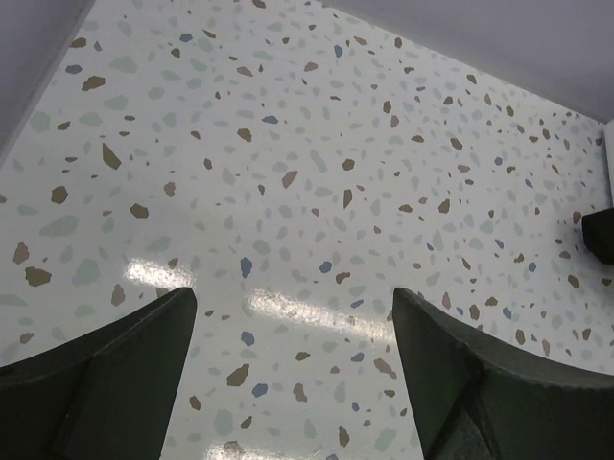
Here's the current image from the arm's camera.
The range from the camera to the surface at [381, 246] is 447 millimeters.
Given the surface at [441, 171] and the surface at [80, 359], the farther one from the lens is the surface at [441, 171].
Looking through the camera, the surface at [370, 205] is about 459 millimeters away.
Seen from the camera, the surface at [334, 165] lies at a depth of 460 millimeters.
